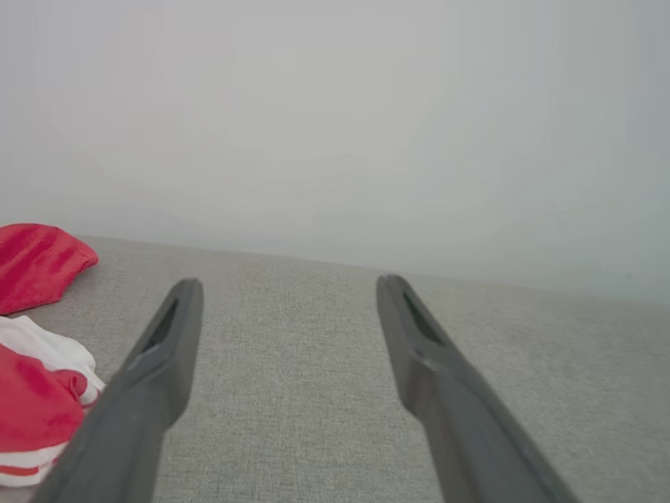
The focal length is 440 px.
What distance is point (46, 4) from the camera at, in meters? Roughly 0.412 m from the viewpoint.
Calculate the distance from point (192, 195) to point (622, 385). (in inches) Close to 18.9 in.
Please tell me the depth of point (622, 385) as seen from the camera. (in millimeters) The depth is 373 mm.
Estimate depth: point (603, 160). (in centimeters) Somewhere near 59.8 cm.
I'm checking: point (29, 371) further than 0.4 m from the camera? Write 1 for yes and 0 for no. 0
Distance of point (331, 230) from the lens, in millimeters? The camera is 594 mm from point (331, 230).
